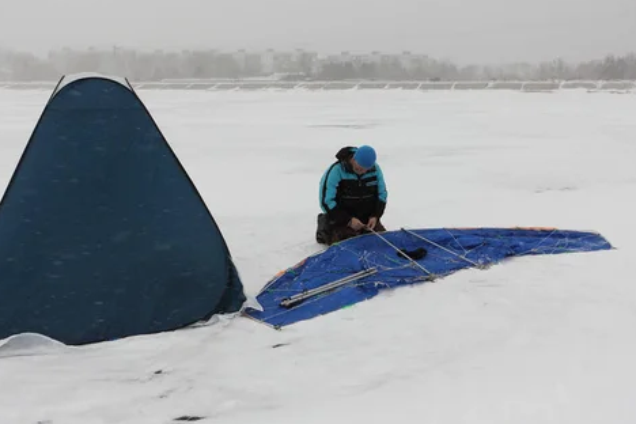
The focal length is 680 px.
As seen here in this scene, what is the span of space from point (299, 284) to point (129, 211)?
1.29 m

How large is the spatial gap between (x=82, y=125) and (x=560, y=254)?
12.0ft

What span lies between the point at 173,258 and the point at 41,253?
2.45 ft

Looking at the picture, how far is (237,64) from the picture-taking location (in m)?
57.3

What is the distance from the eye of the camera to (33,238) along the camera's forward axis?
13.1 ft

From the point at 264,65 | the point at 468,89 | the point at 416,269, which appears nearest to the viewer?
the point at 416,269

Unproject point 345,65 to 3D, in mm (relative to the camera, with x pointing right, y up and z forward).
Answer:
(2059, 10796, 50213)

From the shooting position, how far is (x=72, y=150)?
4045 millimetres

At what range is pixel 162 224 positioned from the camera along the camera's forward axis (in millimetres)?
4194

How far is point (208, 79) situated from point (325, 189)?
37721 millimetres

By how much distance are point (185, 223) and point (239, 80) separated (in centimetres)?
3590

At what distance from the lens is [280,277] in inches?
194

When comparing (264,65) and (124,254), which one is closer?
(124,254)

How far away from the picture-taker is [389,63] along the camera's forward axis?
5505 centimetres

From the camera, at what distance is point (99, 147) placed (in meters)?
4.07

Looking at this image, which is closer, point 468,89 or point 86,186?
point 86,186

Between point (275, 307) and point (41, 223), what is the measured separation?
4.92ft

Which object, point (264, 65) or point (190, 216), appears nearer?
point (190, 216)

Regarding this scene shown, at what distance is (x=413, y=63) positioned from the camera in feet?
183

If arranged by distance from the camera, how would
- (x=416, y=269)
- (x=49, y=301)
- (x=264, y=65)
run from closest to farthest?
(x=49, y=301) → (x=416, y=269) → (x=264, y=65)

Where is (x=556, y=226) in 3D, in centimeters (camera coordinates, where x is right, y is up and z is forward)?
(229, -14, 656)

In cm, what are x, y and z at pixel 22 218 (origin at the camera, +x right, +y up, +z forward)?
(-172, -4, 399)

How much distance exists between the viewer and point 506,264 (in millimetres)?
5141
